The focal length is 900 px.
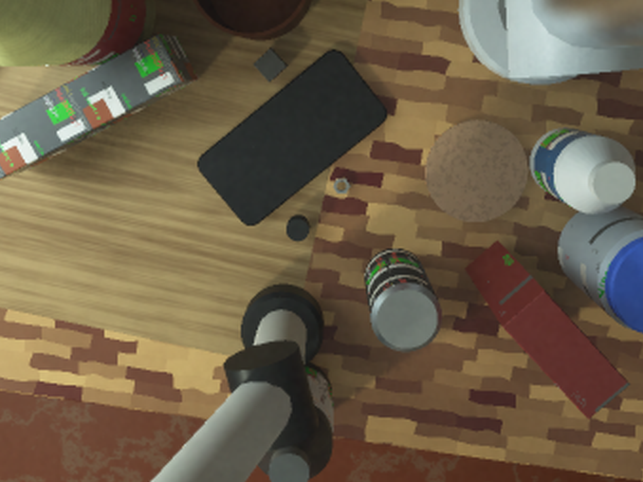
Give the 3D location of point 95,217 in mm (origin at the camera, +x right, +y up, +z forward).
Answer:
(-197, 21, 788)

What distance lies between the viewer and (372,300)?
2.226ft

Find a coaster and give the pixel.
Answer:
(477, 171)

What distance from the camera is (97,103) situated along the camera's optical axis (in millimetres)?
685

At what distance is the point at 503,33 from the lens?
720mm

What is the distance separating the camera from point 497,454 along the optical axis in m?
0.828

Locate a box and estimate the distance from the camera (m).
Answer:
(545, 331), 0.620 m

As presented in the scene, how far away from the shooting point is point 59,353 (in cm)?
81.3

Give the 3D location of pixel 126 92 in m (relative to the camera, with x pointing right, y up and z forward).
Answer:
(-0.148, 0.113, 0.683)

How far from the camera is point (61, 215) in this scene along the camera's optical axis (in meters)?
0.787

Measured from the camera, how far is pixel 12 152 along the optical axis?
0.693m

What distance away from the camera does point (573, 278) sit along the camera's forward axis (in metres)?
0.747
